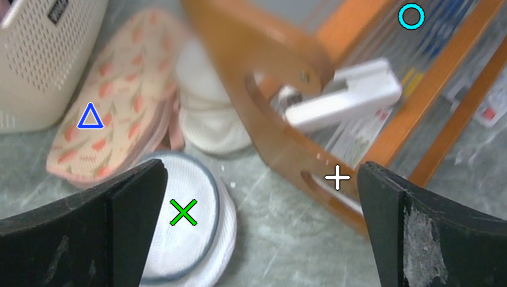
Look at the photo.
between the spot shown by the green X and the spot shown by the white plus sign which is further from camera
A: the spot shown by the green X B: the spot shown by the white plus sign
A: the spot shown by the green X
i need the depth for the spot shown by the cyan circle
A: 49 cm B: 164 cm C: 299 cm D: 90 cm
A: 49 cm
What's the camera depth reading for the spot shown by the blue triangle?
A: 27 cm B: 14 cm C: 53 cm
C: 53 cm
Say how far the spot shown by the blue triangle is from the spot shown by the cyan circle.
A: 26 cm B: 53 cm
B: 53 cm
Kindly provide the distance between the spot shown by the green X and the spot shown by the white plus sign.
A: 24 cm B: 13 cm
A: 24 cm
